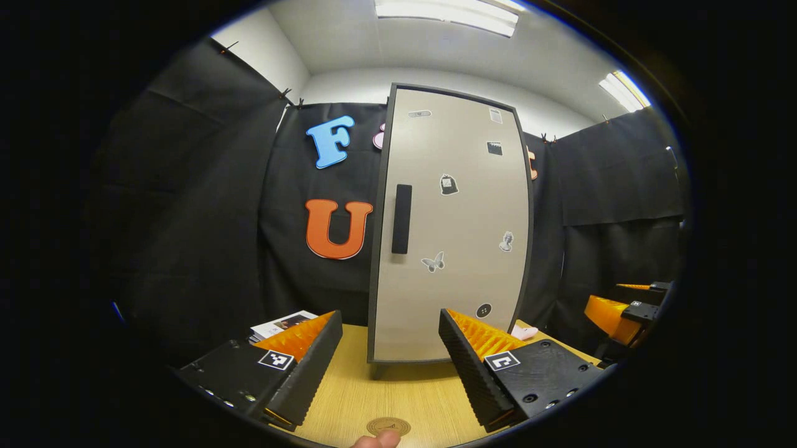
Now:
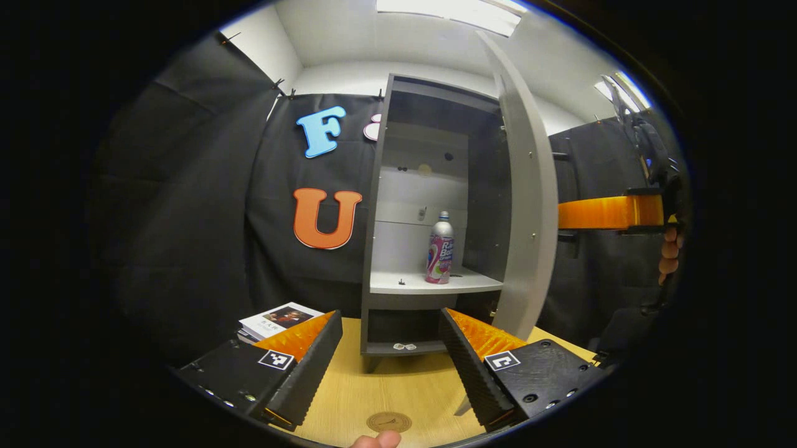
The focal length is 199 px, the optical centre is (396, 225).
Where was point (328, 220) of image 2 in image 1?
[340, 231]
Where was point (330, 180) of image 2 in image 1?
[341, 190]
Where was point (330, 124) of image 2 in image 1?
[339, 134]
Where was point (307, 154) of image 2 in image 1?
[318, 165]
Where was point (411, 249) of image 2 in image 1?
hidden
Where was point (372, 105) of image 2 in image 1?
[380, 113]
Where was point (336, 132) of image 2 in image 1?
[346, 142]
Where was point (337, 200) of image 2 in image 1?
[348, 211]
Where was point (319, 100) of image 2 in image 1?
[328, 109]
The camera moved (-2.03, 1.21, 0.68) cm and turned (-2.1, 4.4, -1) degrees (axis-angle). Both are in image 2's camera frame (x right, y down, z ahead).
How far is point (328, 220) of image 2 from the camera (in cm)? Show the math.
In image 1: (340, 231)
Lens distortion: small
With the camera's turn undone = (340, 231) rotated by (2.1, -4.4, 1) degrees = (323, 223)
Shift in x = 323 − 328 = -5 px, too small to triangulate
Estimated depth ≈ 80.1 cm
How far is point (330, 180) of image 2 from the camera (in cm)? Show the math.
In image 1: (341, 190)
Lens distortion: too large to triangulate
Estimated depth ≈ 84.0 cm
